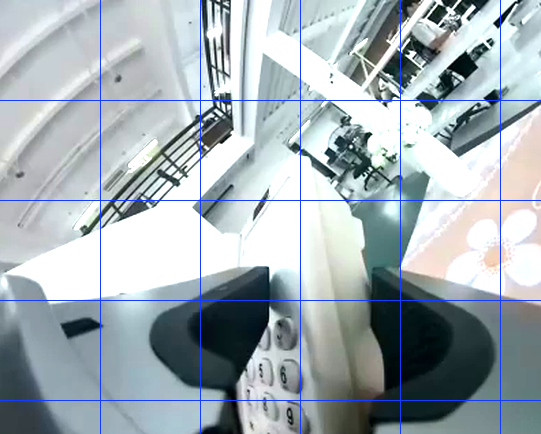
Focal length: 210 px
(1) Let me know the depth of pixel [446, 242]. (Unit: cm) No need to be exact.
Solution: 35
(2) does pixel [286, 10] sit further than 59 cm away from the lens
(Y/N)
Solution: Y
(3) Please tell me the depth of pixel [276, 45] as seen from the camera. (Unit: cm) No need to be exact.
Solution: 169
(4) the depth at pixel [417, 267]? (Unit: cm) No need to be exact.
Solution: 42
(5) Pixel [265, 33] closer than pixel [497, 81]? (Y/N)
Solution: N
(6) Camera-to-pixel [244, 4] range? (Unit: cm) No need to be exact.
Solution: 138
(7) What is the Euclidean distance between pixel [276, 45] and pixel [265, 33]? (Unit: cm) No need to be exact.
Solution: 18
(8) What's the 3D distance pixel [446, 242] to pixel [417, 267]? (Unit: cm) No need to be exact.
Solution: 9
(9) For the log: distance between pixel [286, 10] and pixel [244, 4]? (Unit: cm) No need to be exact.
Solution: 42
